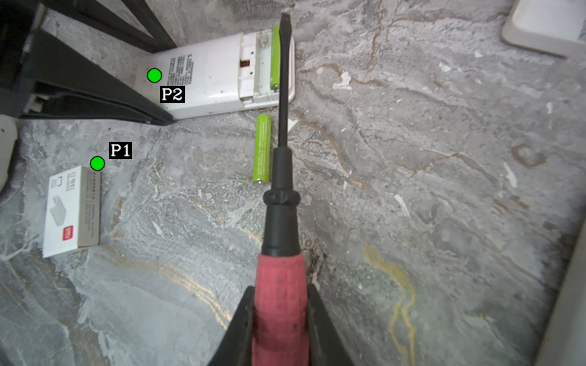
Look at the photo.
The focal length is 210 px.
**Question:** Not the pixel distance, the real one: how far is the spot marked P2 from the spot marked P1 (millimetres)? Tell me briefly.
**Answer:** Close to 85 mm.

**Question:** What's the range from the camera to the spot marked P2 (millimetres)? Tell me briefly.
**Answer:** 155 mm, roughly.

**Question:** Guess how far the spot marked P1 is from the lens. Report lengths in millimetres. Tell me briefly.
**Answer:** About 171 mm.

